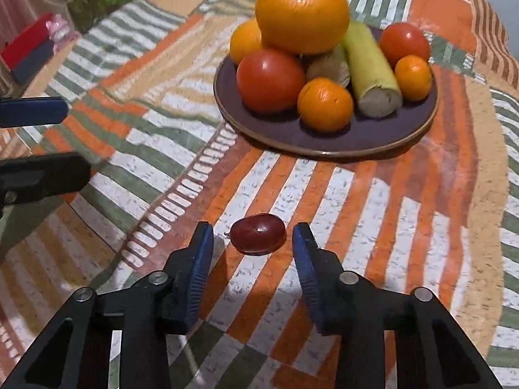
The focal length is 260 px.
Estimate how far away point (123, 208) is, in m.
0.15
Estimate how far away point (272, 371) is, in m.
0.09
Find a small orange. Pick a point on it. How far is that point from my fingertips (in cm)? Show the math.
Where the fingertips would meet: at (253, 239), depth ≈ 12.9 cm
Small orange: at (325, 106), depth ≈ 14.9 cm
Ahead = object depth - fingertip depth = 14.9 - 12.9 = 2.0 cm
Right of the fingertips ≈ 4.4 cm
Down from the fingertips ≈ -7.5 cm
Straight-line distance = √(ahead² + right² + down²) = √(2.0² + 4.4² + (-7.5)²) = 8.9 cm
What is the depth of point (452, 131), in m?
0.15
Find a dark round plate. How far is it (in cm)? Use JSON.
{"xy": [366, 136], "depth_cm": 15.3}
